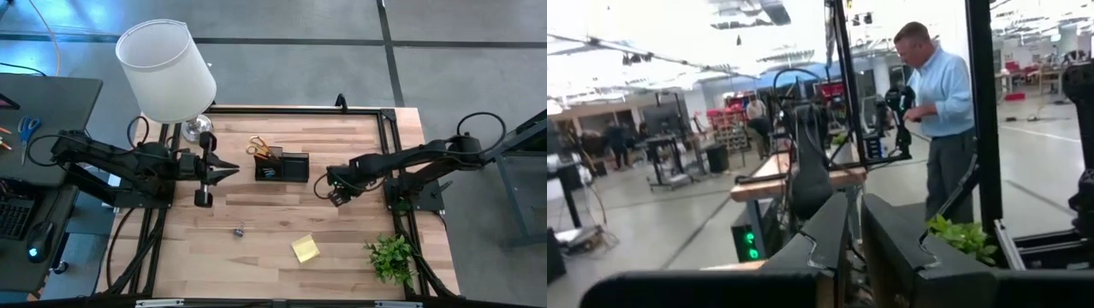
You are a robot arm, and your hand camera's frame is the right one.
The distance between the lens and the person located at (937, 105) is 1.64 m.
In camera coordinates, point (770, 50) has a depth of 5.01 m.
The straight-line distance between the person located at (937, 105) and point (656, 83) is 4.88 m.
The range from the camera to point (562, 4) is 3.70 m.
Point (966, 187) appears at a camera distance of 0.64 m.
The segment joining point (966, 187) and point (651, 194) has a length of 5.42 m.
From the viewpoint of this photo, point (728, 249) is 2.83 m away.
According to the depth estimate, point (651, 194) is 5.08 m from the camera.
